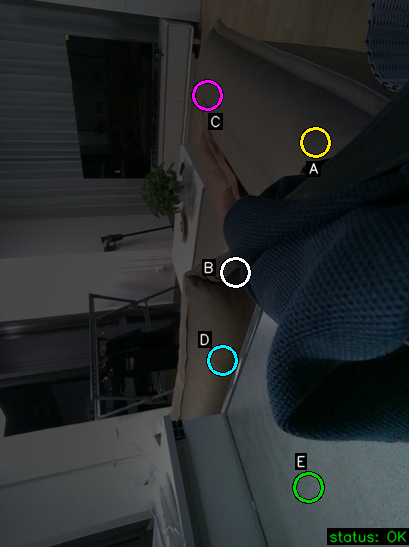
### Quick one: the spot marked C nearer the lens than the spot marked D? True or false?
False.

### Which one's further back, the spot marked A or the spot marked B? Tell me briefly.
the spot marked B

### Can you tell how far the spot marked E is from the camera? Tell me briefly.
Estimated at 40.5cm.

